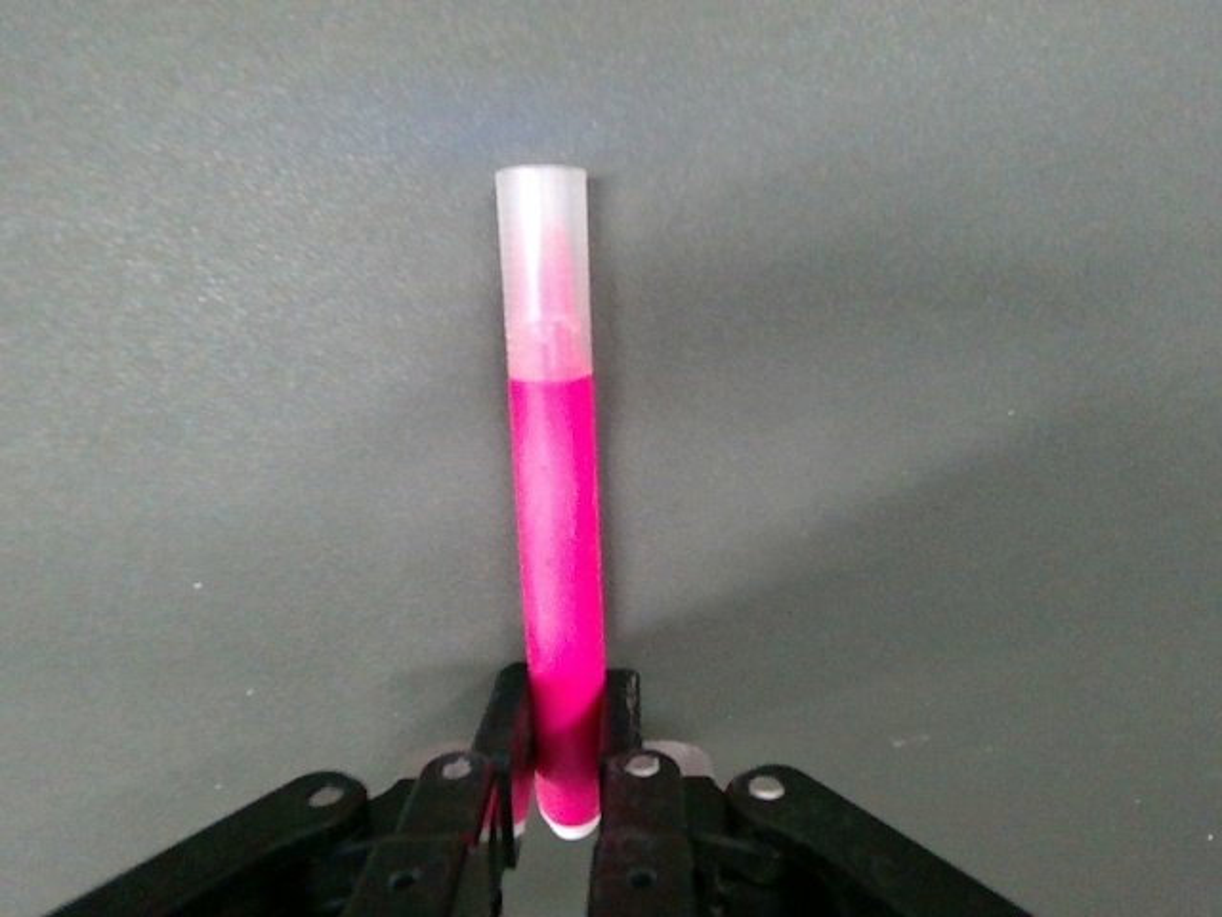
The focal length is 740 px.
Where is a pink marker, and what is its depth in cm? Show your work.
Pixel: (552, 554)
Edges: (540, 166), (570, 840)
Size in the image = sqrt((570 - 540)**2 + (840 - 166)**2) = 675 px
True size ~ 12.9 cm
Distance from the camera = focal length * true size / size in the image = 740 * 12.9 / 675 = 14.1 cm
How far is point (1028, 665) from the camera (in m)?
0.166
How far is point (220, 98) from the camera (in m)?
0.131
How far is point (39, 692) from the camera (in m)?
0.161
